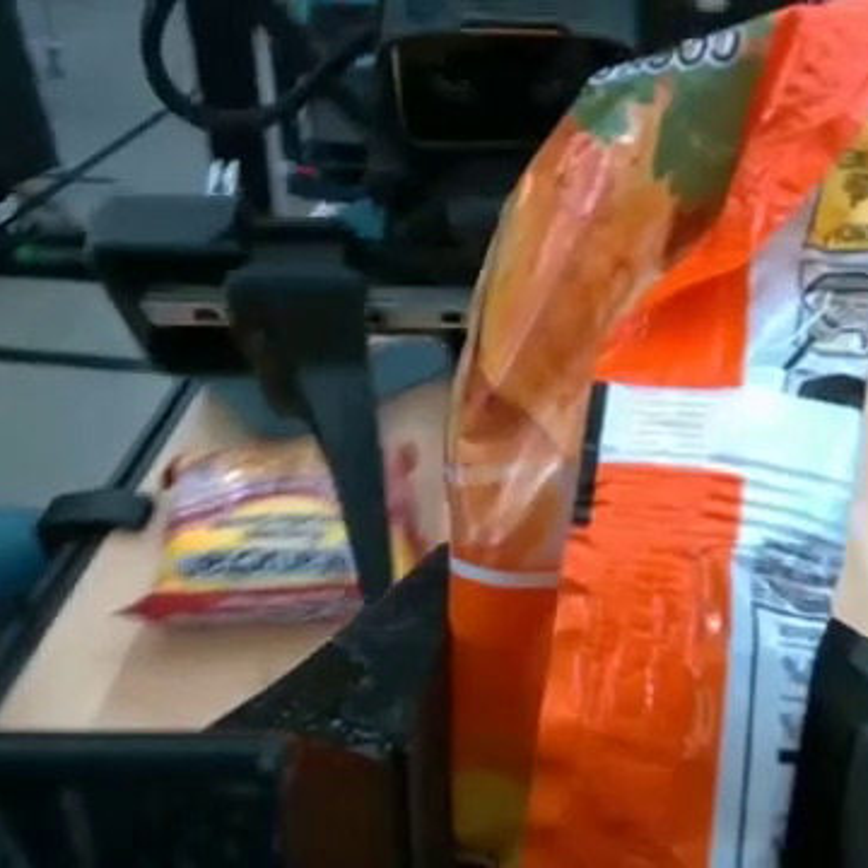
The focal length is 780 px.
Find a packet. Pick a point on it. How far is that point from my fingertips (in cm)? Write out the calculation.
Where the fingertips would meet: pixel (559, 573), depth ≈ 10.9 cm
Packet: pixel (664, 370), depth ≈ 7.1 cm
Ahead = object depth - fingertip depth = 7.1 - 10.9 = -3.8 cm
Right of the fingertips ≈ 0.6 cm
Down from the fingertips ≈ -2.5 cm
Total distance = √(ahead² + right² + down²) = √((-3.8)² + 0.6² + (-2.5)²) = 4.6 cm
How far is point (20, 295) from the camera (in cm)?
239.6
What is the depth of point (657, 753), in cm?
6.4
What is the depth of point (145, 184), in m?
3.037
